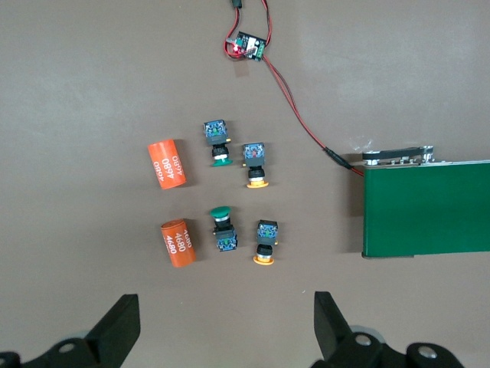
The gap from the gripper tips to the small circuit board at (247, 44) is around 44 centimetres.
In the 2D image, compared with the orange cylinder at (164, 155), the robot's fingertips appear lower.
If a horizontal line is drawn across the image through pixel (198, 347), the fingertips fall above it.
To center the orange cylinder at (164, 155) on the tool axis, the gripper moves 13 centimetres left and 9 centimetres up.
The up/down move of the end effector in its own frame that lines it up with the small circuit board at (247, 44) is 27 centimetres up.
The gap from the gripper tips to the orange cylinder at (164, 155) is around 38 centimetres.
